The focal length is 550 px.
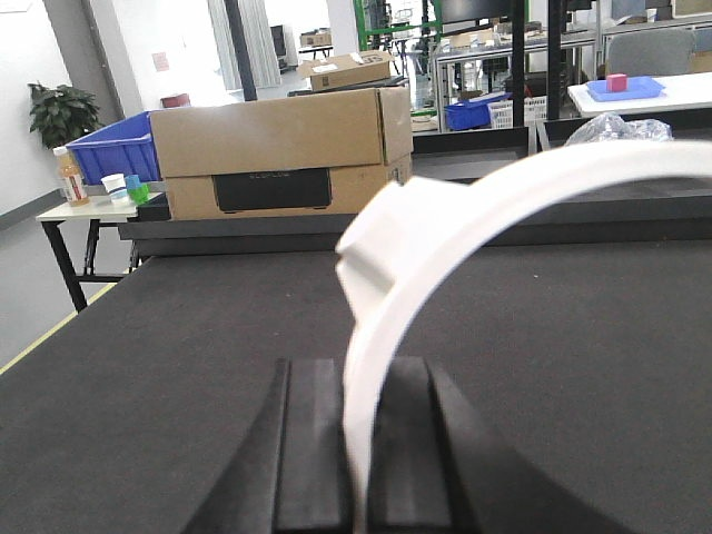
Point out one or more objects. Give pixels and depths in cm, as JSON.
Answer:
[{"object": "PVC pipe", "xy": [445, 217], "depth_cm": 8.7}, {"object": "blue bin", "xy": [112, 150], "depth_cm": 168.6}, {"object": "cardboard box", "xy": [279, 146], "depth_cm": 100.6}]

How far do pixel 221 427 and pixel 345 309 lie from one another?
264 mm

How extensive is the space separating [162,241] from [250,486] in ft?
3.651

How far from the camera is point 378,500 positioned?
74 mm

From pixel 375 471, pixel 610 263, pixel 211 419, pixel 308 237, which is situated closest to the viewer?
pixel 375 471

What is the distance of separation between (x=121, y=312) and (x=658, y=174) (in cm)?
98.1

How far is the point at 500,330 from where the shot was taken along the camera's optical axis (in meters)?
0.736

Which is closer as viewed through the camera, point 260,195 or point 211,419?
point 211,419

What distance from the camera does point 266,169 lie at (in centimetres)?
102.7

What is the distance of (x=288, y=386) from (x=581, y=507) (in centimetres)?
4.8

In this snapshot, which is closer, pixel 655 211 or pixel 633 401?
pixel 633 401

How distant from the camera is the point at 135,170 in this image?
1.696 m

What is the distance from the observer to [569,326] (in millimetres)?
721

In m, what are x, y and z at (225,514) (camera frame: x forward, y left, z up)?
(0.070, 0.017, -0.033)

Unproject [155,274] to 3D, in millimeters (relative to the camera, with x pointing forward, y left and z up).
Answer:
(1068, 391, -45)

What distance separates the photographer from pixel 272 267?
1.015 m

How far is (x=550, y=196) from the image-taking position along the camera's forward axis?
84 mm

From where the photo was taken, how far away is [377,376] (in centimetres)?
8.6
